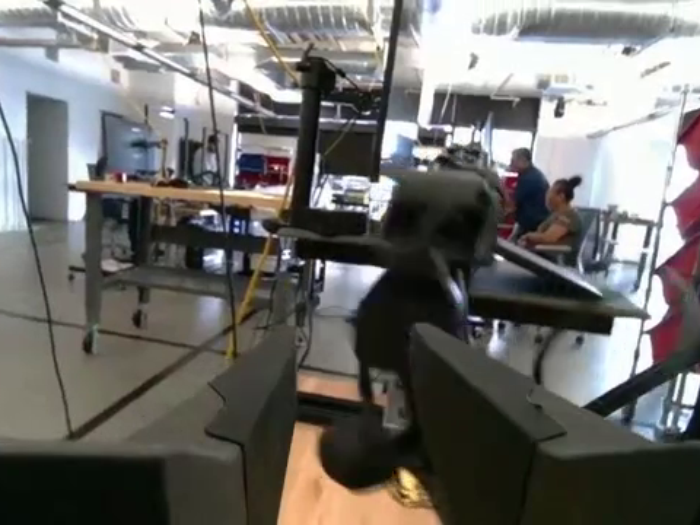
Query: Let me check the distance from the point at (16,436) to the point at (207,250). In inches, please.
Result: roughly 70.6 in
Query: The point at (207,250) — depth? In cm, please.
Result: Maybe 337.4 cm.
